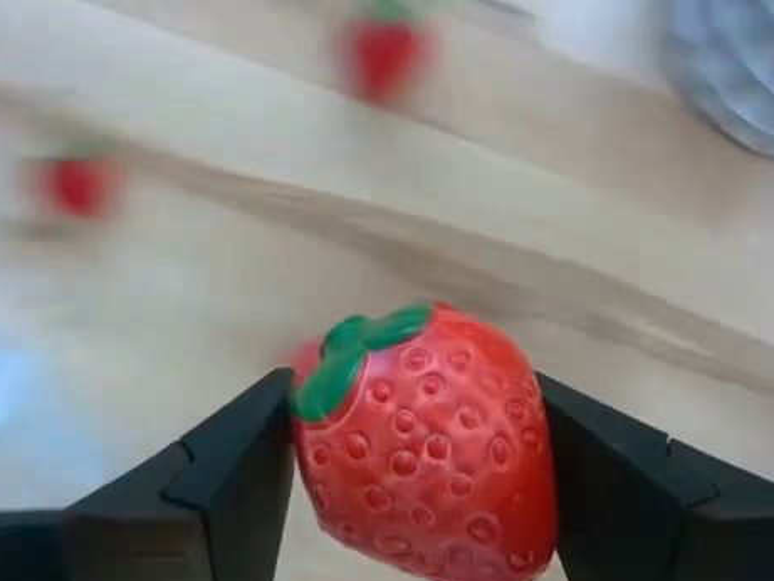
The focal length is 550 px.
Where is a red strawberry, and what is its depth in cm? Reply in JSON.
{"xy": [425, 444], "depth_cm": 7.7}
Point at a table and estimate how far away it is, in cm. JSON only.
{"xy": [172, 286], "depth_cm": 20.9}
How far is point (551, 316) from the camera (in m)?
0.20
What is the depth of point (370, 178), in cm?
20.9
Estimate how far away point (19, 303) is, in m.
0.21
